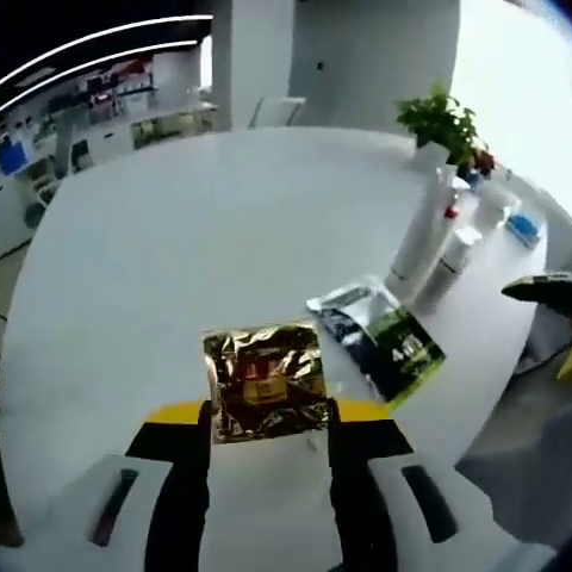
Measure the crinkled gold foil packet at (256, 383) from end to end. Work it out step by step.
True size ~ 5.9 cm
Endpoints: (211, 388), (322, 376)
Size in pixels = sqrt((322 - 211)**2 + (388 - 376)**2) = 112 px
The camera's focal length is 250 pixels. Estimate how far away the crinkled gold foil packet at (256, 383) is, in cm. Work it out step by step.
Depth = focal length * true size / size in pixels = 250 * 5.9 / 112 = 13.2 cm
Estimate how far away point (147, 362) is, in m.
0.250
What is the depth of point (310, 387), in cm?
12.5
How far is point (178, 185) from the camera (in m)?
0.539
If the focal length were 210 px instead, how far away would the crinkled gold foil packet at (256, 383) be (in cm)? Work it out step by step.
Depth = focal length * true size / size in pixels = 210 * 5.9 / 112 = 11.1 cm
